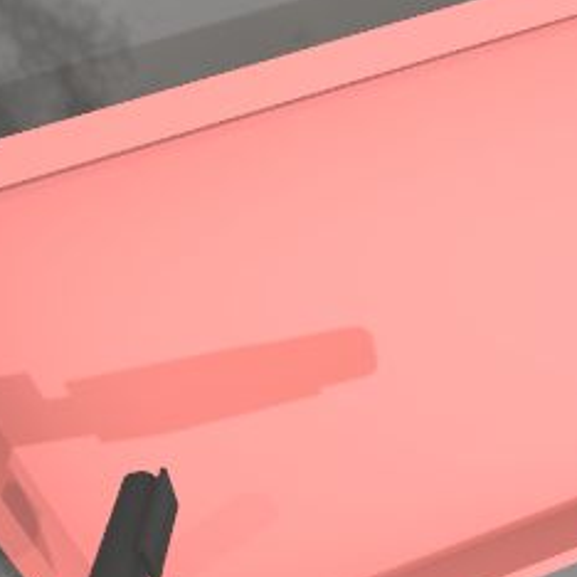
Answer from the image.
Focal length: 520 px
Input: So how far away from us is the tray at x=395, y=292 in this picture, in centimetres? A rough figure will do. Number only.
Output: 17
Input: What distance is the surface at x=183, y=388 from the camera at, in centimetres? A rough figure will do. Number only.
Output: 16
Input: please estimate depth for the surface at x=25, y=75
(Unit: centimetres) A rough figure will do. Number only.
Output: 14
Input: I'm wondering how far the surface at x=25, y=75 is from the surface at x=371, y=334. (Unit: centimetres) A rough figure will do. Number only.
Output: 11
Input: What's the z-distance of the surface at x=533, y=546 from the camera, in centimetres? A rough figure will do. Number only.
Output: 18
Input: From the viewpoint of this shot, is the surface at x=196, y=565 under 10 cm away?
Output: No
